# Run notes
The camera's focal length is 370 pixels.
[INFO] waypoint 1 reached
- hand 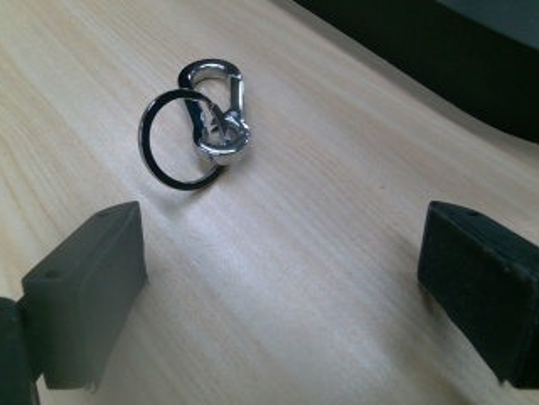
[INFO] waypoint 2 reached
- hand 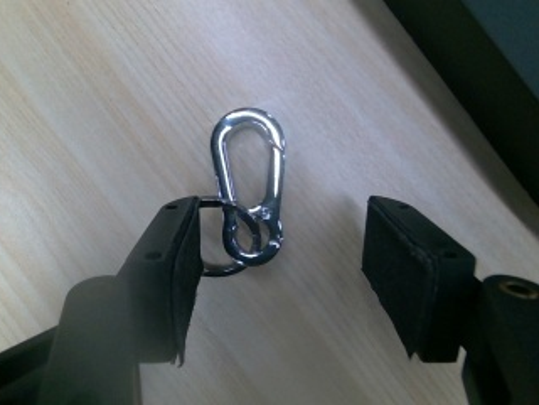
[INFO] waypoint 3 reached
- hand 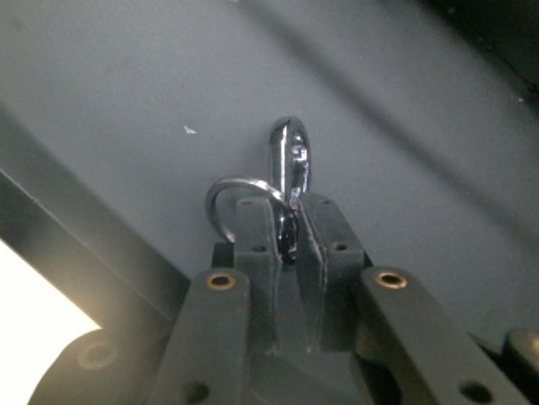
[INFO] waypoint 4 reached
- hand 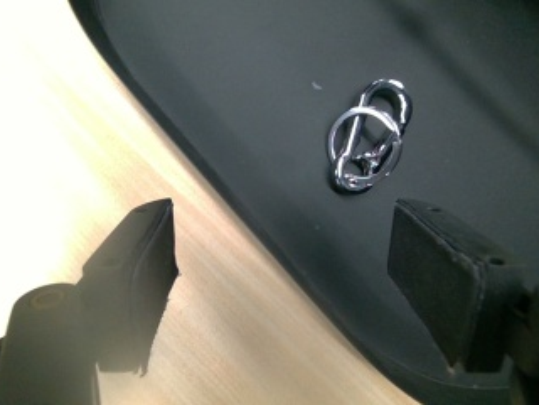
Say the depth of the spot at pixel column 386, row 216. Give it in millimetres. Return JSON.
{"result_mm": 160}
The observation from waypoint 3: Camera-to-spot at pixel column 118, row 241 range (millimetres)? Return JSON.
{"result_mm": 130}
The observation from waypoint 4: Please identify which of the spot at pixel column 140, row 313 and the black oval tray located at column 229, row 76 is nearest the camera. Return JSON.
{"result": "spot at pixel column 140, row 313"}
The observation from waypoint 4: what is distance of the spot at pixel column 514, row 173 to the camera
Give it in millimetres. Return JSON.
{"result_mm": 160}
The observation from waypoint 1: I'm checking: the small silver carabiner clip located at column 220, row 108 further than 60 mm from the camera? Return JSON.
{"result": true}
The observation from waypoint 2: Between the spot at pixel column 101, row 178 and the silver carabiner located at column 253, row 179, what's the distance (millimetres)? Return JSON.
{"result_mm": 51}
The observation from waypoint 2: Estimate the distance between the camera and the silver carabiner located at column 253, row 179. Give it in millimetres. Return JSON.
{"result_mm": 119}
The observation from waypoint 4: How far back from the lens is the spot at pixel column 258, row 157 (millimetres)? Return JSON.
{"result_mm": 158}
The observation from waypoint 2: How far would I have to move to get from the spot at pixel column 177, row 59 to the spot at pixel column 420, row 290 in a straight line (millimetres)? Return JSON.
{"result_mm": 99}
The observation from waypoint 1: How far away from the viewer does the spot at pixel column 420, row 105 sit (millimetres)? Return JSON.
{"result_mm": 137}
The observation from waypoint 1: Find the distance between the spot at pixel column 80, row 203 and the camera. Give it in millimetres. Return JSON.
{"result_mm": 113}
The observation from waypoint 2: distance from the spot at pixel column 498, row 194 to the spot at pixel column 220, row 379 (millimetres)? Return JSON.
{"result_mm": 109}
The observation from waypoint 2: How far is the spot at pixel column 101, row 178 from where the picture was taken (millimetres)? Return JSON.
{"result_mm": 120}
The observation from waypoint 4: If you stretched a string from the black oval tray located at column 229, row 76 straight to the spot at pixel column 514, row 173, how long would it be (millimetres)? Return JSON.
{"result_mm": 128}
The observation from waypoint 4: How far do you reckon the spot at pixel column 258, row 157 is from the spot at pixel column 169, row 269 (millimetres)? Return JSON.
{"result_mm": 76}
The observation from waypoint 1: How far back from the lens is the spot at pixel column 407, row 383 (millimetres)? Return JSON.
{"result_mm": 93}
